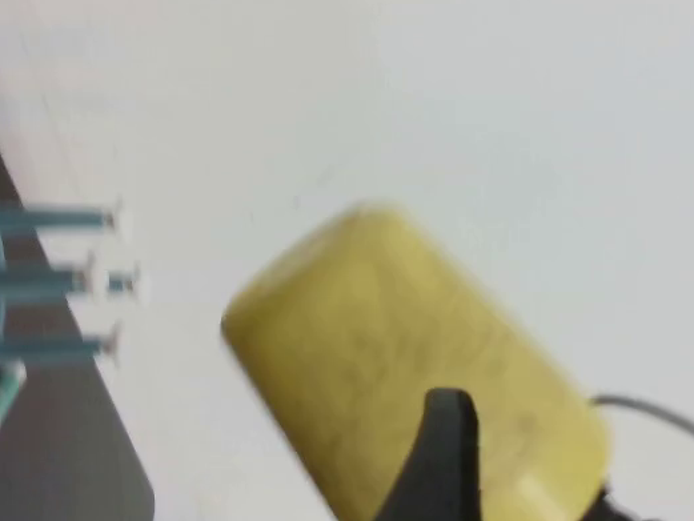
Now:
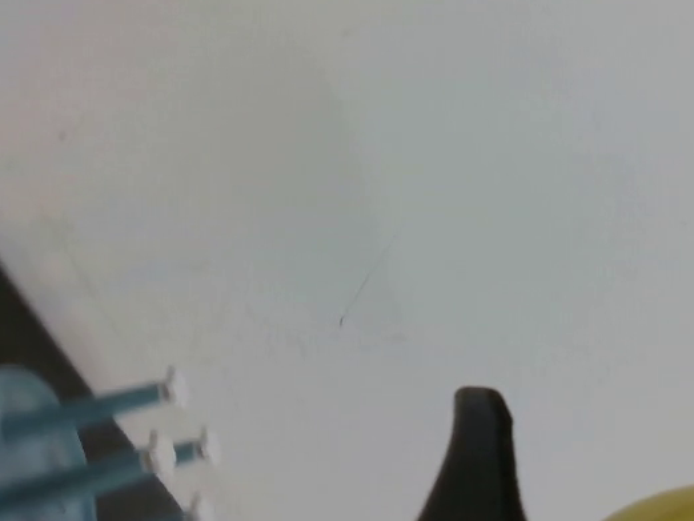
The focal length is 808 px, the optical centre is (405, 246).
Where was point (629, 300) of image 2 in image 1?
[589, 252]
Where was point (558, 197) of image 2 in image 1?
[554, 133]
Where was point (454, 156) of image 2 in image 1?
[466, 63]
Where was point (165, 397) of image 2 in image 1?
[109, 225]
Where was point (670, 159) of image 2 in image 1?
[672, 123]
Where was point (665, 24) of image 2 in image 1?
out of view
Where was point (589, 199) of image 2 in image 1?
[583, 142]
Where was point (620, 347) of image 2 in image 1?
[566, 295]
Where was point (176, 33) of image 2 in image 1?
out of view
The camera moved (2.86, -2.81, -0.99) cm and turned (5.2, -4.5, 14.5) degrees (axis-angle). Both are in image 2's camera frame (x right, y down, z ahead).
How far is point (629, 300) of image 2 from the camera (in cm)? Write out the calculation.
In image 1: (589, 252)
Lens distortion: small
With the camera's turn undone = (589, 252) rotated by (-5.2, 4.5, -14.5) degrees = (662, 270)
Parallax in x = 662 - 629 = 33 px
Pixels from centre = 662 - 405 = 257 px
Depth = (focal length * move right - pixels from centre * move ahead) / parallax = (808 * 2.86 - 257 * (-0.99)) / 33 = (2310.88 - (-254.43)) / 33 = 2565.31 / 33 = 77.7 cm
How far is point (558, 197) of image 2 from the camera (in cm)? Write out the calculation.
In image 1: (554, 133)
Lens distortion: small
With the camera's turn undone = (554, 133) rotated by (-5.2, 4.5, -14.5) degrees = (594, 163)
Parallax in x = 594 - 558 = 36 px
Pixels from centre = 594 - 405 = 189 px
Depth = (focal length * move right - pixels from centre * move ahead) / parallax = (808 * 2.86 - 189 * (-0.99)) / 36 = (2310.88 - (-187.11)) / 36 = 2497.99 / 36 = 69.4 cm
